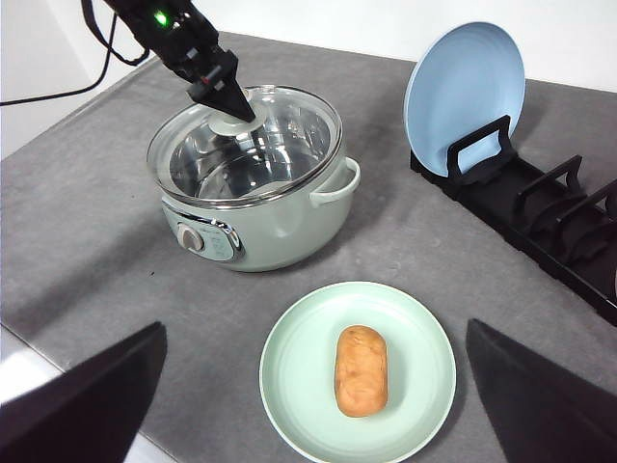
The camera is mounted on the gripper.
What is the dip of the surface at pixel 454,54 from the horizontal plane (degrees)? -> about 87°
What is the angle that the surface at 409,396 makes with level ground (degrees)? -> about 2°
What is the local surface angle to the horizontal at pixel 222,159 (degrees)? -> about 65°
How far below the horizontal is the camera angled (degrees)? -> about 48°
